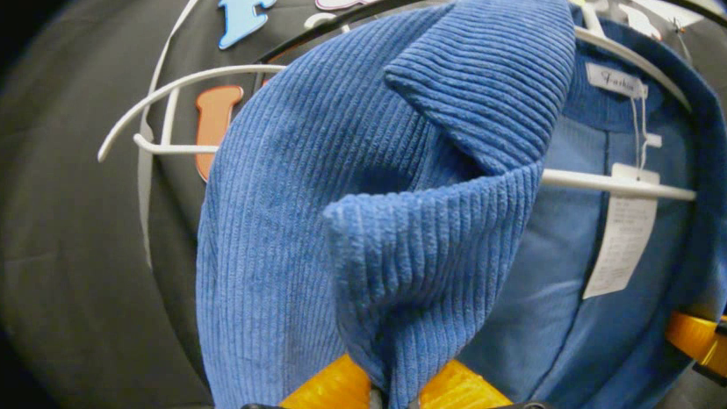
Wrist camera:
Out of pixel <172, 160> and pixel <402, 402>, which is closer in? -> Pixel <402, 402>
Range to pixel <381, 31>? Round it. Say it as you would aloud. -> Nine centimetres
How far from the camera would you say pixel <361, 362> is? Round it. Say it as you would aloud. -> Eight centimetres
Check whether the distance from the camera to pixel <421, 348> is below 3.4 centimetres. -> No
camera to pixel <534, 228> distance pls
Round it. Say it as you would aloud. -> Eleven centimetres
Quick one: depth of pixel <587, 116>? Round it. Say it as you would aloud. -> Ten centimetres
